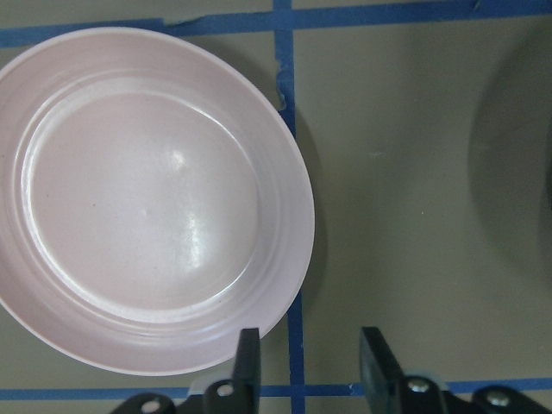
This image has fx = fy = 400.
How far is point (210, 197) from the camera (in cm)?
24.2
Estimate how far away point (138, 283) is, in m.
0.261
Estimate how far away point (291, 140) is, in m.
0.215
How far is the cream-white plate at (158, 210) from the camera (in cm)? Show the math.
Physical size: about 20.0 cm
Edge pixels: (156, 34), (156, 374)
Size in the image = 374 - 34 = 340 px
Distance from the camera = focal length * physical size / size in the image = 400 * 20.0 / 340 = 23.5 cm
